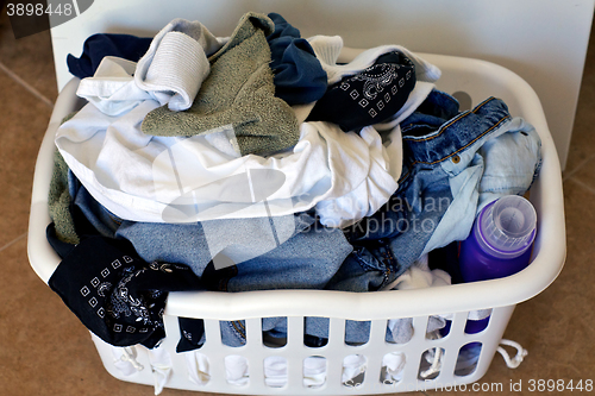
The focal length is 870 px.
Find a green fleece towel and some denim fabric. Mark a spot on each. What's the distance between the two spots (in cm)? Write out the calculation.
Green fleece towel: pixel (236, 96), depth: about 93.6 cm
Denim fabric: pixel (250, 242), depth: about 92.2 cm
Offset in the image plane: about 15.7 cm
Depth offset = 93.6 - 92.2 = 1.4 cm
Total distance = sqrt(offset in the image plane^2 + depth offset^2) = sqrt(15.7^2 + 1.4^2) = 15.8 cm
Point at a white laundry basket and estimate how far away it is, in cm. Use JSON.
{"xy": [348, 302], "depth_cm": 90.6}
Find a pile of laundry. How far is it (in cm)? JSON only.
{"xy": [262, 174], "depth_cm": 90.5}
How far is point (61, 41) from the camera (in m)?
1.19
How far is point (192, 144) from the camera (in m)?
0.92
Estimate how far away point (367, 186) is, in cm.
92.6
